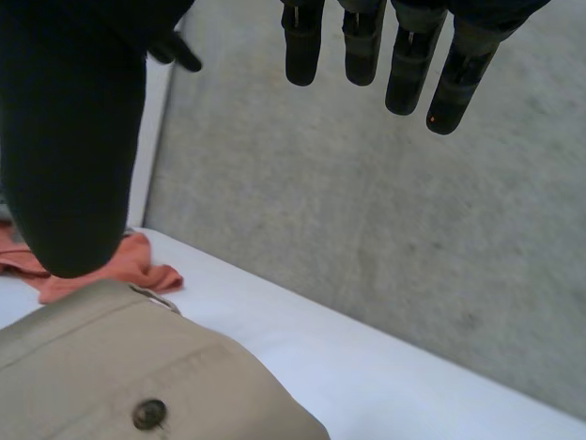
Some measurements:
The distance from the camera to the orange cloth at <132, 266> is 50.0 centimeters.
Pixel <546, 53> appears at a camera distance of 51.3 centimeters.
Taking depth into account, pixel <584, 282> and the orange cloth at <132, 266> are 60.5 centimeters apart.
